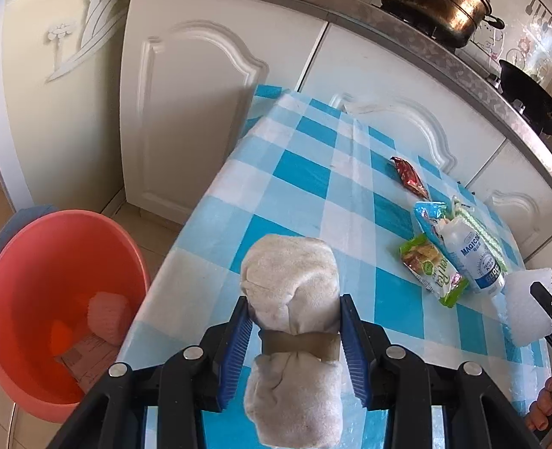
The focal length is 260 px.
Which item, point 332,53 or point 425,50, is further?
point 332,53

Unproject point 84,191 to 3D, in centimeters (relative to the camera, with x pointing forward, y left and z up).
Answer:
(62.0, 56.7, 10.3)

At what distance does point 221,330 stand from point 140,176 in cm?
70.4

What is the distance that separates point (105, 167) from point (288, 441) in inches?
33.48

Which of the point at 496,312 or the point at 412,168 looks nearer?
the point at 496,312

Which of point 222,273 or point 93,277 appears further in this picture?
point 93,277

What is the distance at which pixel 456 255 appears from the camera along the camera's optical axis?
224mm

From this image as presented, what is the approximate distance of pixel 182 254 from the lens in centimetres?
16.6

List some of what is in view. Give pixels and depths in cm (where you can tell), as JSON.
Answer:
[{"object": "table", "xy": [299, 170], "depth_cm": 26.8}, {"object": "grey wad", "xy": [295, 333], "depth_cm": 10.0}, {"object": "basin", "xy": [59, 312]}]

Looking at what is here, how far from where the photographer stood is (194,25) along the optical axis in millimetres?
364

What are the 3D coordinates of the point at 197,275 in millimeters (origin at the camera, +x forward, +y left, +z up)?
(161, 50, -32)

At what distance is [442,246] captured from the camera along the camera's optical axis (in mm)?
239

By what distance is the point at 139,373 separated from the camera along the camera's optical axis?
2.72 inches

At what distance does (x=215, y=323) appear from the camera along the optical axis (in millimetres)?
145

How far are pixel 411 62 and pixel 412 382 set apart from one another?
1.536 ft

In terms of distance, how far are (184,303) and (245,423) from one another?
78 mm

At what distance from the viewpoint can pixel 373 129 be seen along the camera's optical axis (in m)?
0.437

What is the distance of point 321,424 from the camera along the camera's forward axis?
0.249 feet
